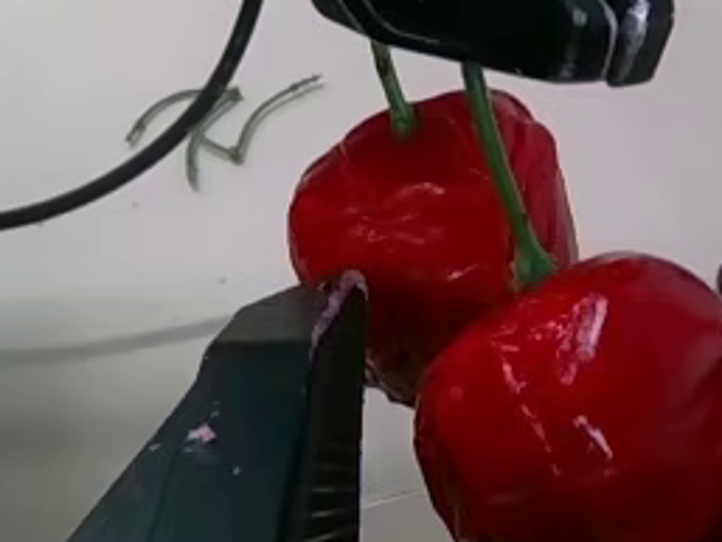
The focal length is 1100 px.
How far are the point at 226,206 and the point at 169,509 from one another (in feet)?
0.981

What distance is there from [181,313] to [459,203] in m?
0.251

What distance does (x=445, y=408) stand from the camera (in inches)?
3.17

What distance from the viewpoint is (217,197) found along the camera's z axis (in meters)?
0.364

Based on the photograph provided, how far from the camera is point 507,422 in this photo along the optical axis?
7.7 cm

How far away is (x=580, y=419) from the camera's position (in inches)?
2.92

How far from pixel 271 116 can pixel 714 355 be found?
32.3 centimetres

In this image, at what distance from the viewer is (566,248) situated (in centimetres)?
9.6

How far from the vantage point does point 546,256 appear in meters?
0.089

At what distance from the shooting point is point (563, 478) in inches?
2.91

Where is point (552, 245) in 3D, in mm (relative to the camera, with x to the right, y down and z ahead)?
(16, -2, 93)

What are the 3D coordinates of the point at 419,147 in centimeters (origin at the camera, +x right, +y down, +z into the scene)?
(0.5, -1.1, 9.3)

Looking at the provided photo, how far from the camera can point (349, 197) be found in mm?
96

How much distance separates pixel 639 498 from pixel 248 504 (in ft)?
0.085

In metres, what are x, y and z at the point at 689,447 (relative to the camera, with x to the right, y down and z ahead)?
(0.022, 0.012, 0.073)

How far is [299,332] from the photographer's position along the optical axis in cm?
8.1
